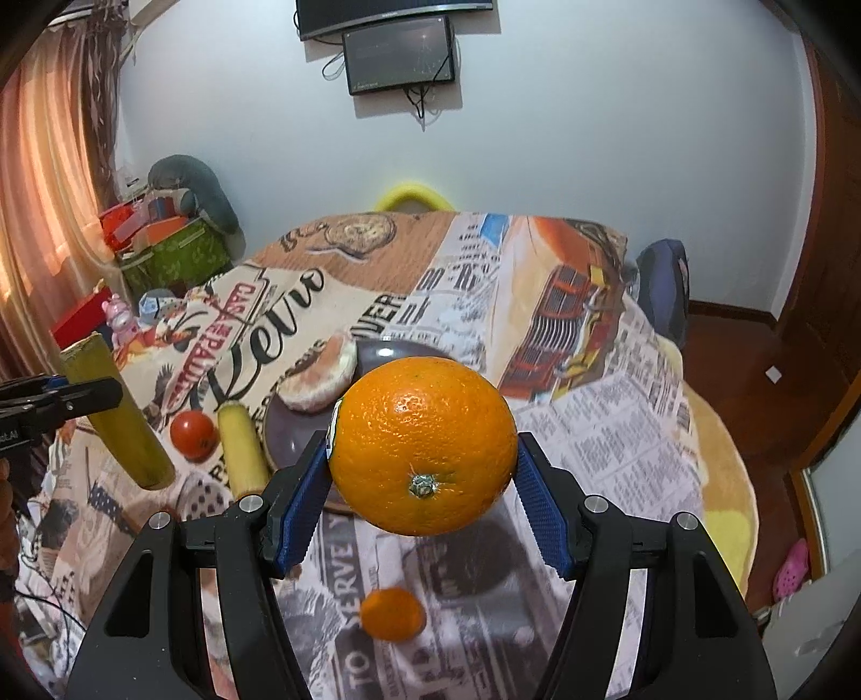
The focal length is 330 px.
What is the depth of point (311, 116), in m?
1.050
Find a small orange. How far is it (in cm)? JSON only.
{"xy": [390, 613], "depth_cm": 14.9}
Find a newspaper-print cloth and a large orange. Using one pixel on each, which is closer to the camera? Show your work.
Newspaper-print cloth: pixel (524, 300), depth ~ 39.2 cm
Large orange: pixel (423, 436), depth ~ 8.8 cm
Depths: 8.8 < 39.2
Answer: large orange
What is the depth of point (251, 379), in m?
0.345
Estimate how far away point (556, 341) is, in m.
0.351
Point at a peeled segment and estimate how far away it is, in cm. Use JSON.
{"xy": [321, 375], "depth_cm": 30.2}
